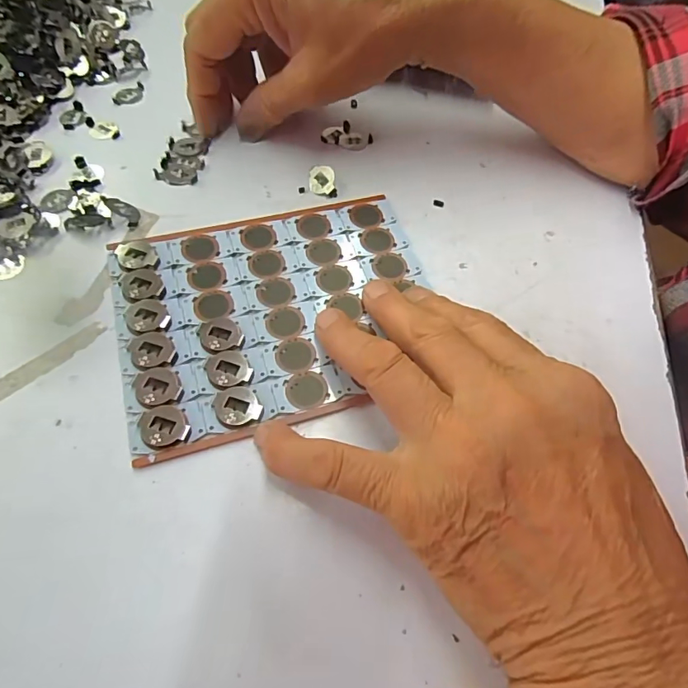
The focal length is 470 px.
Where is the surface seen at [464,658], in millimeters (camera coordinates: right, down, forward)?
(42, 108, 160)

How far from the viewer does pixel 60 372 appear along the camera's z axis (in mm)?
204

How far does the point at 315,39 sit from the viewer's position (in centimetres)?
22.6

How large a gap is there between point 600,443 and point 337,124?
247 millimetres

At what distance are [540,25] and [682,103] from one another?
3.20 inches

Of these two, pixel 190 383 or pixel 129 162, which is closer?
pixel 190 383

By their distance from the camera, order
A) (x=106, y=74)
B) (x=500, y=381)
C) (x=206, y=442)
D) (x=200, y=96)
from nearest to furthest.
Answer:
1. (x=500, y=381)
2. (x=206, y=442)
3. (x=200, y=96)
4. (x=106, y=74)

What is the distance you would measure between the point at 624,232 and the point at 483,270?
0.093m

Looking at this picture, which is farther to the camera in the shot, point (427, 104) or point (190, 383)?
point (427, 104)

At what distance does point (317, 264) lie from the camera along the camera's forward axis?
0.239m

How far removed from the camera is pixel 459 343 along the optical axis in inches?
6.93

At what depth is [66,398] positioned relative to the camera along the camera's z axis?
0.199m

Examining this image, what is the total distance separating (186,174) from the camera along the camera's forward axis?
26.9 centimetres

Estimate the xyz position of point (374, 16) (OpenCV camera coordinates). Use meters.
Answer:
(0.014, -0.153, 0.218)

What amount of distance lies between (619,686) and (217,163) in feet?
0.944

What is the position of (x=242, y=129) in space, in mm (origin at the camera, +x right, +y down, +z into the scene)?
(-61, -130, 281)

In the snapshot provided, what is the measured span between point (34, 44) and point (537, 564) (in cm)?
37.9

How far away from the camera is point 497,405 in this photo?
0.491 feet

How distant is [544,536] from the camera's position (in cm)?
13.4

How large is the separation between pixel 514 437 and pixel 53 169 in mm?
277

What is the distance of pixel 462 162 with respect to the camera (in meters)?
0.291

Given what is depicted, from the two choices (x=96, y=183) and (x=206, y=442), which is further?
(x=96, y=183)

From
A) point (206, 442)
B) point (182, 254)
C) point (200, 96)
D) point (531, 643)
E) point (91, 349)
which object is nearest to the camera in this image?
point (531, 643)
